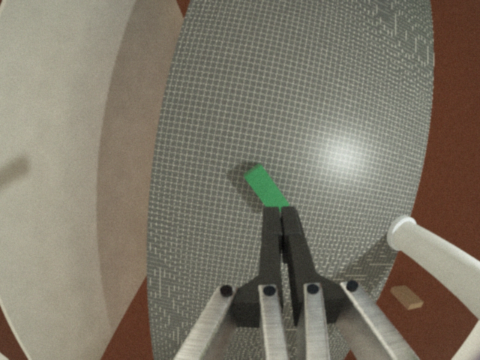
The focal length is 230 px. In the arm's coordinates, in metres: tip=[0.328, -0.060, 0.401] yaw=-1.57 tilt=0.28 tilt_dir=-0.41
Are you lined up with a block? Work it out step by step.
Block: at (265, 187)
Spot straight below the gripper: (248, 164)
Offset right in the image ~ 0.026 m
Offset up in the image ~ -0.037 m
Image right, in the arm's axes = (cos(yaw), sin(yaw)) = (cos(-1.57), sin(-1.57)) = (0.001, -1.000)
Image up, in the arm's axes = (-sin(yaw), cos(yaw)) = (1.000, 0.001)
Move = offset right * image right + offset up * image up = 0.026 * (0.001, -1.000) + (-0.037) * (1.000, 0.001) = (-0.037, -0.026) m
Goal = tip + move = (0.328, -0.060) + (-0.037, -0.026) = (0.291, -0.086) m
Distance to move = sqrt((-0.037)**2 + (-0.026)**2) = 0.045 m
Lined up (within 0.02 m)? 0.045 >= 0.02, so no
